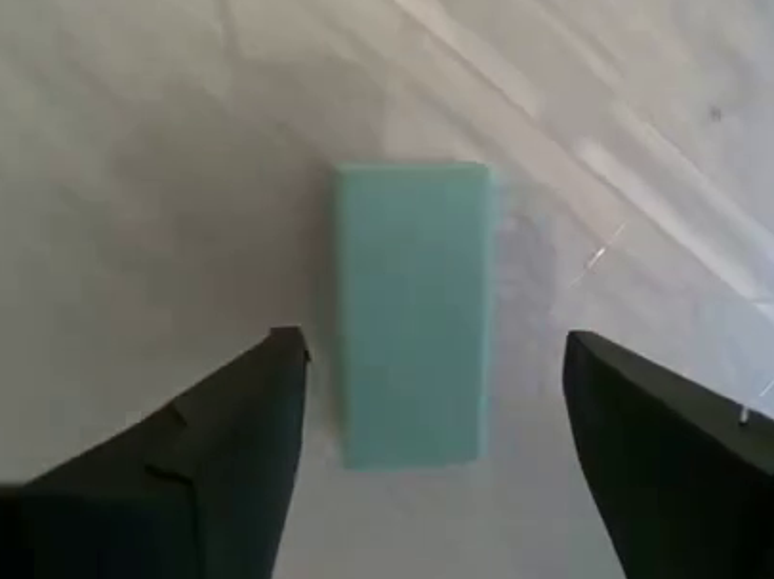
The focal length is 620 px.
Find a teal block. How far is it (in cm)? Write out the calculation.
Location: (416, 212)
Opposite edges: (414, 166), (414, 465)
Size in the image = 465 - 166 = 299 px
Real size ≈ 6.6 cm
Distance from the camera = focal length × real size / size in the image = 620 × 6.6 / 299 = 13.7 cm
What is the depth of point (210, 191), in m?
0.138
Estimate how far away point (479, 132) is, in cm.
14.2
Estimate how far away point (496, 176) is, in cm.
14.4
